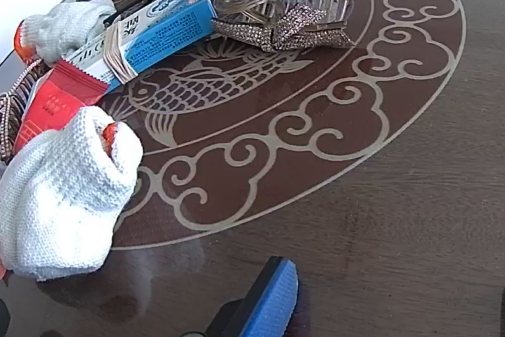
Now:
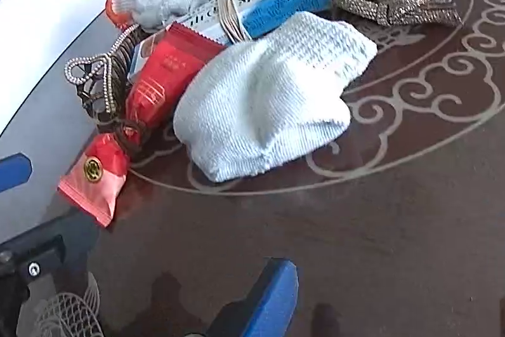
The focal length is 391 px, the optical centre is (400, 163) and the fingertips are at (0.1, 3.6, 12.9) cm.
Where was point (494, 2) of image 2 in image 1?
[395, 18]
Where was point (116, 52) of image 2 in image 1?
[16, 90]
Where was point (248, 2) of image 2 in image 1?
[132, 34]
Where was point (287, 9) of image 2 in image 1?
[169, 39]
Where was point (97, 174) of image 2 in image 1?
out of view
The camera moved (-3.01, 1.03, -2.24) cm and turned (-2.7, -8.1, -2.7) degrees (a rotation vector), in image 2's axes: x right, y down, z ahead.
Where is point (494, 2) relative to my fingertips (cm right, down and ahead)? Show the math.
Match in image 1: (395, 18)
Lens distortion: too large to triangulate
Depth ≈ 24.1 cm
Right of the camera ≈ 6.3 cm
Down from the camera ≈ -10.8 cm
Offset = (right, down, depth) - fingertips = (6.3, -10.8, 24.1) - (0.1, 3.6, 12.9) = (6.2, -14.4, 11.2) cm
Would closing now pinch that exact spot? no
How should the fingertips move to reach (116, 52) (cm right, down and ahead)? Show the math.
Match in image 1: (16, 90)
Lens distortion: too large to triangulate
Depth ≈ 22.2 cm
Right of the camera ≈ -20.9 cm
Down from the camera ≈ -8.2 cm
Offset = (right, down, depth) - fingertips = (-20.9, -8.2, 22.2) - (0.1, 3.6, 12.9) = (-21.0, -11.8, 9.3) cm
Would closing now pinch that exact spot? no
